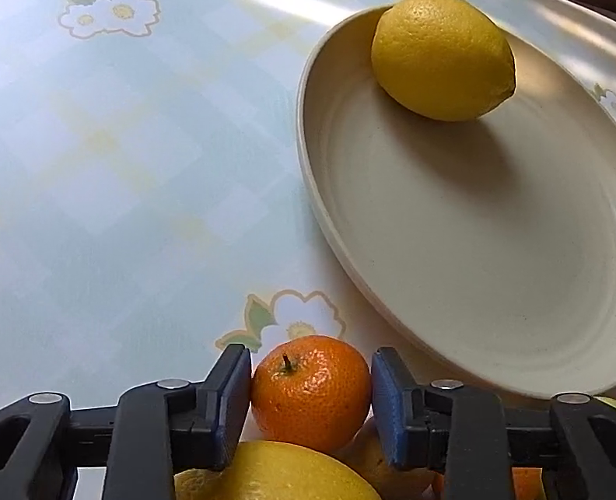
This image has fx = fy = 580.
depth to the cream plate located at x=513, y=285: 9.2 in.
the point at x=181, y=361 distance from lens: 7.0 in.
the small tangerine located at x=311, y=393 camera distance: 5.7 in.
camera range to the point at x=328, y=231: 7.4 in.
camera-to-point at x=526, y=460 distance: 3.7 in.
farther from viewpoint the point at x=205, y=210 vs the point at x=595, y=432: The point at x=205, y=210.
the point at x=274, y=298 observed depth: 7.8 in.
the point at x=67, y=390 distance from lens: 6.3 in.
